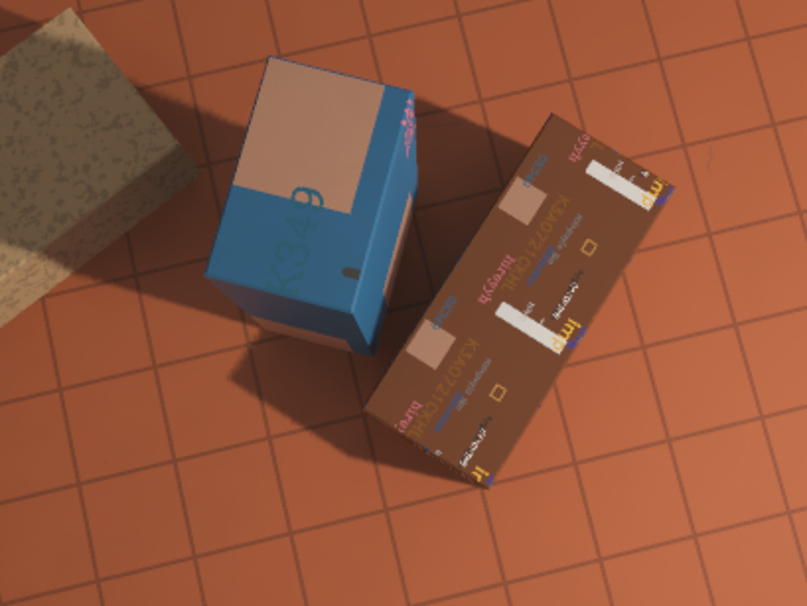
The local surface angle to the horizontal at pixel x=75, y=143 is 0 deg.
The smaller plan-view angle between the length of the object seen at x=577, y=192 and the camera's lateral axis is 57 deg.
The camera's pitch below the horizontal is 79 deg.
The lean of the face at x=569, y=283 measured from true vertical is 90 deg.
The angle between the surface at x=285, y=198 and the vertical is 90 deg.
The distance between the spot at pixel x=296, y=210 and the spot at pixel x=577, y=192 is 10 cm.
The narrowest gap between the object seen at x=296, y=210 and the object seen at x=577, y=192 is 1 cm.
